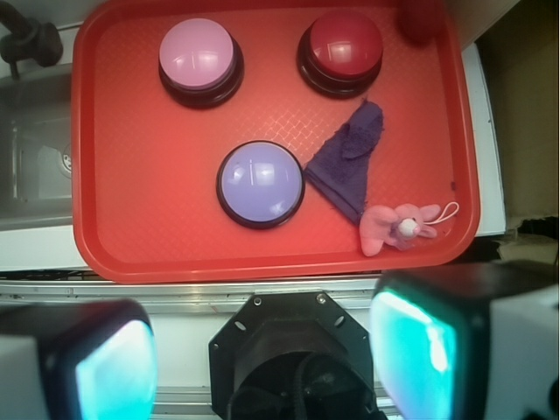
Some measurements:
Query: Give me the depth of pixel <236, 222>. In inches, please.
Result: 11.6
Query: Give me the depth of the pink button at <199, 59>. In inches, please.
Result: 10.6
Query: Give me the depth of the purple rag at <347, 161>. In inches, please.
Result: 11.1
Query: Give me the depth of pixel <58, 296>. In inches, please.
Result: 11.4
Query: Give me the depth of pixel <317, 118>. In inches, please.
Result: 11.8
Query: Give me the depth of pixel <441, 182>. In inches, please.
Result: 11.7
